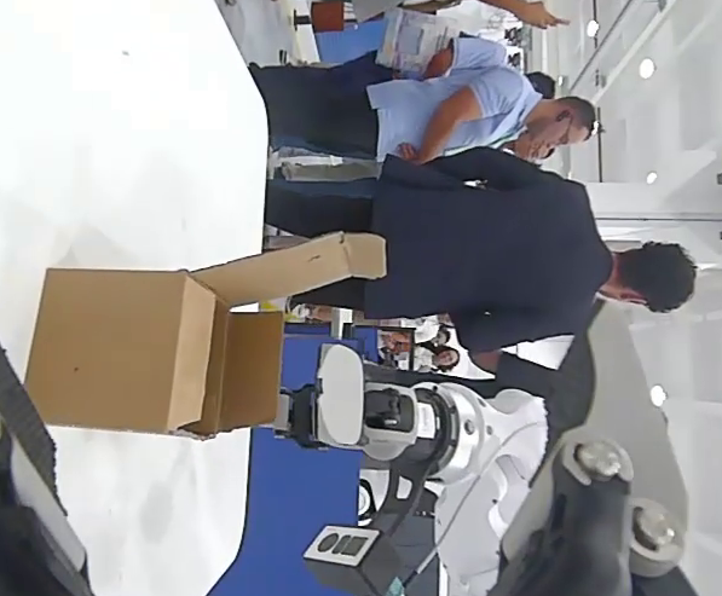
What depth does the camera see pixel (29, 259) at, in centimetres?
27.3 cm
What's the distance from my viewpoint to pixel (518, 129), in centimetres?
244.0 cm
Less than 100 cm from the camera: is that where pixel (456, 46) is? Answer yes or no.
no
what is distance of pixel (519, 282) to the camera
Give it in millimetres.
1536 mm
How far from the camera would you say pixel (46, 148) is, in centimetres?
28.3 cm
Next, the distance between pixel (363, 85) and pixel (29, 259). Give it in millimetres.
2394 mm
